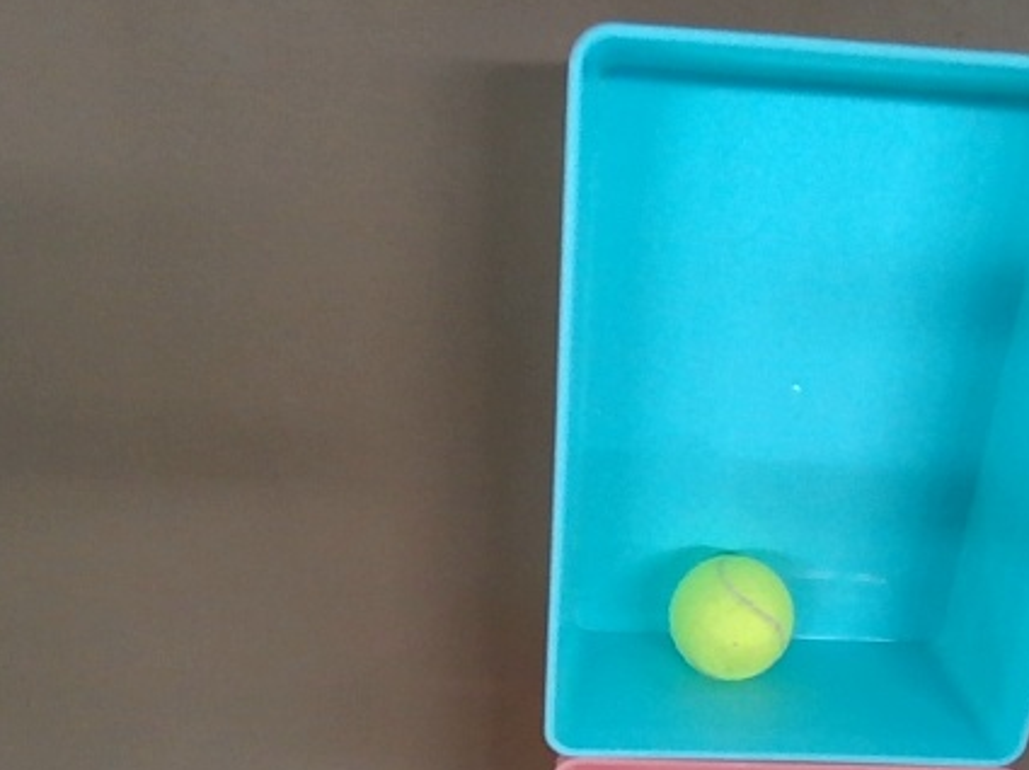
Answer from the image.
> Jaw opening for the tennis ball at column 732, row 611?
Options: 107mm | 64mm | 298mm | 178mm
64mm
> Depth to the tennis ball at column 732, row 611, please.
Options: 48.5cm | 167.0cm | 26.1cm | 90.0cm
48.5cm
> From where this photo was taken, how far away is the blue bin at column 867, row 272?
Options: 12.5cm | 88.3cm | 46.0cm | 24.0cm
46.0cm
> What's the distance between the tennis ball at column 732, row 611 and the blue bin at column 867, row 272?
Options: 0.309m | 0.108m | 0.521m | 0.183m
0.183m
